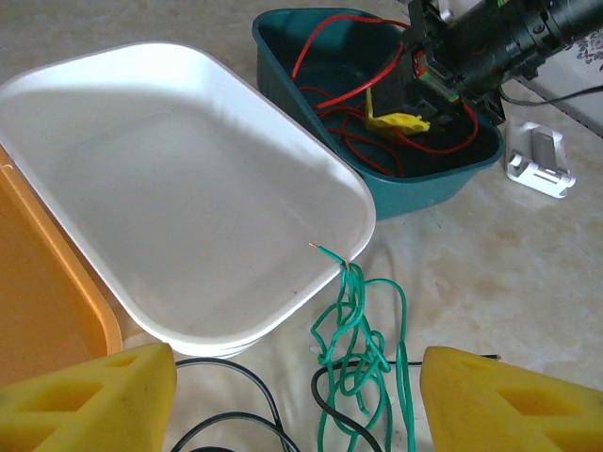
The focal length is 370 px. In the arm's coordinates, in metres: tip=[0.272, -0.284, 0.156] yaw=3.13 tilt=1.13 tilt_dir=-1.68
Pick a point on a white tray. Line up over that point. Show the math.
White tray: at (141, 169)
Where the gripper would land: (241, 446)
Gap right in the picture ≈ -0.100 m
Gap up in the picture ≈ 0.189 m
Picture right, in the arm's axes = (cos(yaw), sin(yaw)) = (cos(3.13), sin(3.13)) = (-1.000, 0.012)
Picture up, in the arm's axes = (-sin(yaw), cos(yaw)) = (-0.012, -1.000)
Move = gap right × picture right + gap up × picture up = -0.100 × (-1.000, 0.012) + 0.189 × (-0.012, -1.000) = (0.098, -0.190) m
Target = tip + move = (0.272, -0.284) + (0.098, -0.190) = (0.370, -0.474) m
Length of the move = √(0.098² + (-0.190)²) = 0.214 m
Lined up already (within 0.02 m)? 0.214 ≥ 0.02, so no
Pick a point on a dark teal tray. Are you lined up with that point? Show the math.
Dark teal tray: at (424, 186)
Where the gripper would land: (241, 446)
Gap right in the picture ≈ 0.110 m
Gap up in the picture ≈ 0.161 m
Picture right, in the arm's axes = (cos(yaw), sin(yaw)) = (cos(3.13), sin(3.13)) = (-1.000, 0.012)
Picture up, in the arm's axes = (-sin(yaw), cos(yaw)) = (-0.012, -1.000)
Move = gap right × picture right + gap up × picture up = 0.110 × (-1.000, 0.012) + 0.161 × (-0.012, -1.000) = (-0.112, -0.160) m
Target = tip + move = (0.272, -0.284) + (-0.112, -0.160) = (0.160, -0.444) m
Length of the move = √((-0.112)² + (-0.160)²) = 0.195 m
Lined up (within 0.02 m)? 0.195 ≥ 0.02, so no
